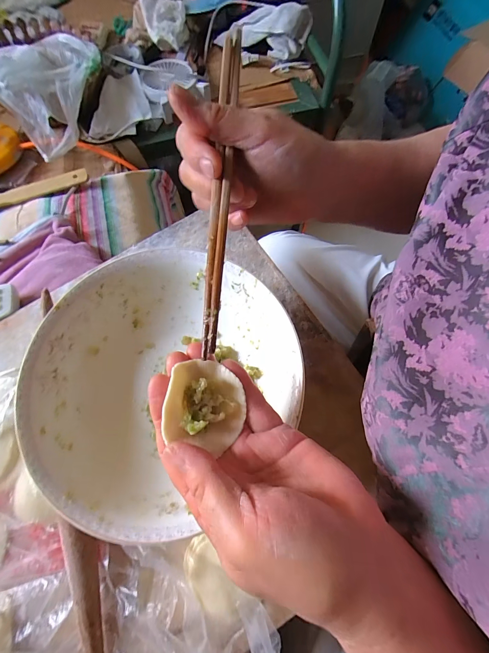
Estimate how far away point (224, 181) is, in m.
0.182
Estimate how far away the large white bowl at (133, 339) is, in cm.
25.4
